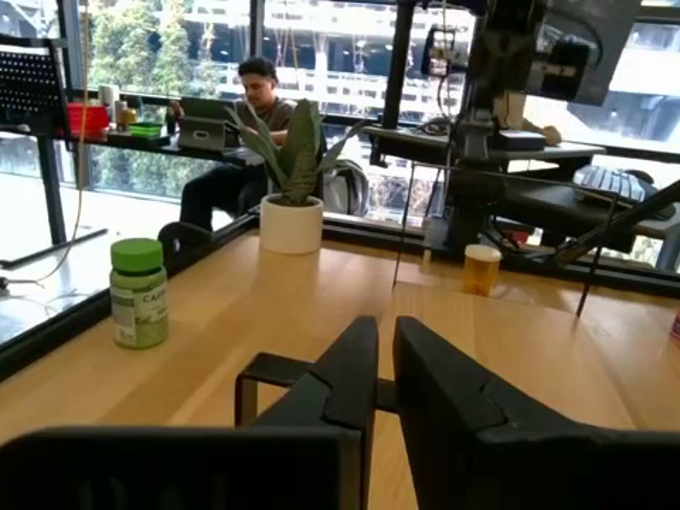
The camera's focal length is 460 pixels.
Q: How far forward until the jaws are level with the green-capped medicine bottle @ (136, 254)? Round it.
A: 11 in.
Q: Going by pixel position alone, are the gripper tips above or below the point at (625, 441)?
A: Above.
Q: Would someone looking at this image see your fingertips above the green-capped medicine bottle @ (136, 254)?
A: No.
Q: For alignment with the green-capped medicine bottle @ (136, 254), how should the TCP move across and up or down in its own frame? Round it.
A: 8 in left, then 3 in down.
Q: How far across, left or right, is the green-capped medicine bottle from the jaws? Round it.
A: 8 in left.
